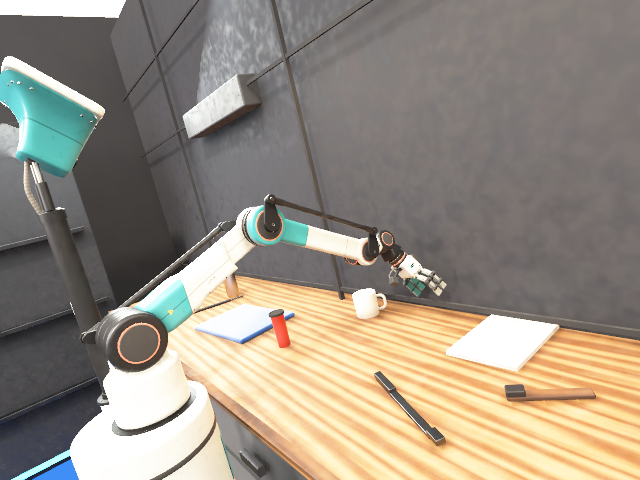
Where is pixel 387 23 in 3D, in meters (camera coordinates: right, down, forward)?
(0.215, -0.691, 1.301)

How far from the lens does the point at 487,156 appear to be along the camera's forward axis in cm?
116.8

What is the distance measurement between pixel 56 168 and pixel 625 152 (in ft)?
4.27

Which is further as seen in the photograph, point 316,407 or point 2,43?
point 2,43

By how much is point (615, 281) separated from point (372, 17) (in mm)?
1056

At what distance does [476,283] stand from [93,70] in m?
3.69

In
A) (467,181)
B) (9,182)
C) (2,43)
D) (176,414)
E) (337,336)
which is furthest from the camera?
(2,43)

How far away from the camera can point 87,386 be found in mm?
2767

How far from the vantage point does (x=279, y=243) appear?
7.394 ft

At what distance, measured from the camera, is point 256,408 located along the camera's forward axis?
1106 millimetres

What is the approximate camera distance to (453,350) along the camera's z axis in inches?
44.57

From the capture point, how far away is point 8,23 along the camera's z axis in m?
3.19

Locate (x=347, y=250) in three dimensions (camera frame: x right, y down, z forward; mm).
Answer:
(85, 32, 1259)

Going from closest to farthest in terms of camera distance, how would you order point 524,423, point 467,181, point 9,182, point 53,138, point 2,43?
point 524,423 → point 53,138 → point 467,181 → point 9,182 → point 2,43

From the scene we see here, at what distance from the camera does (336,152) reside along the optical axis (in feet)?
5.47

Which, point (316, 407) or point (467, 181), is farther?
point (467, 181)

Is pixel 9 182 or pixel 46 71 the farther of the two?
pixel 46 71

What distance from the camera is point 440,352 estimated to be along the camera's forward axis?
1168 mm

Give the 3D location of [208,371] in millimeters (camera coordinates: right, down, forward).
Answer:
(-386, 455, 1411)

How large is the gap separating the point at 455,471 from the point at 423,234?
0.83 m

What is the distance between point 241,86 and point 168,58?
43.89 inches

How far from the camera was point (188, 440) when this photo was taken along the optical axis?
83.5 cm

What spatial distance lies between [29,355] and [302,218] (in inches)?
79.62
